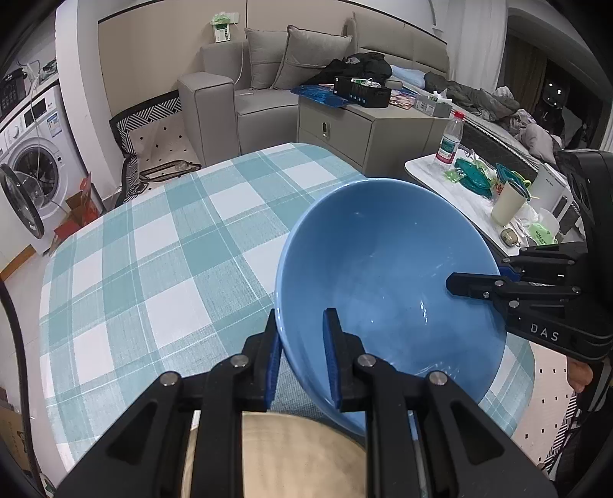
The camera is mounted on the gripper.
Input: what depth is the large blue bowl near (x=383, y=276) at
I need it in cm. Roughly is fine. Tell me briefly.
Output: It's roughly 19 cm from the lens.
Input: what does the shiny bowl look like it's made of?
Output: it looks like smooth, glossy plastic or ceramic.
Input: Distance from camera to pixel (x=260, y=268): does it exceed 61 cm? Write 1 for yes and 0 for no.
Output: 0
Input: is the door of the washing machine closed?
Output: no, it's open
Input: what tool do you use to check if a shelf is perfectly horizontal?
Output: a spirit level
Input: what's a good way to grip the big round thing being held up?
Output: pinch it by the rim
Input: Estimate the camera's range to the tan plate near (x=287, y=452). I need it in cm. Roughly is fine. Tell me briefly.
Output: About 16 cm from the camera.
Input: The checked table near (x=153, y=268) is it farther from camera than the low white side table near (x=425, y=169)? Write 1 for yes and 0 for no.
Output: 0
